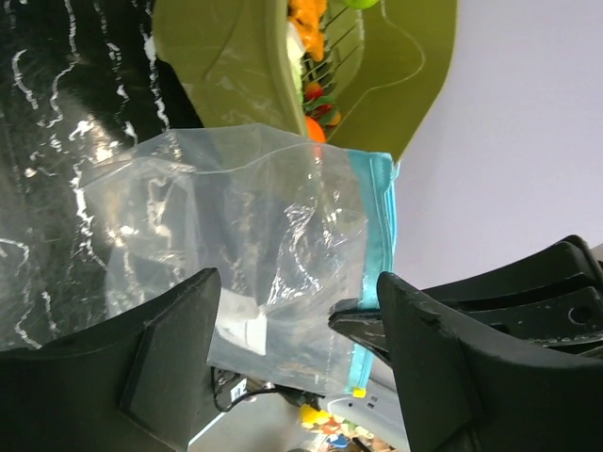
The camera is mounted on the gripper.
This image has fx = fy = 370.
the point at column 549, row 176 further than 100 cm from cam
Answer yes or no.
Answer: No
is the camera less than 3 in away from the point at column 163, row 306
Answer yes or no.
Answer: No
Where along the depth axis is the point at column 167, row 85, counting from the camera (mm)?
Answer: 362 mm
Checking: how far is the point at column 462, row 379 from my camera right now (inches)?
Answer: 2.7 in
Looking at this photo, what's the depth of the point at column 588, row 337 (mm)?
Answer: 146 mm
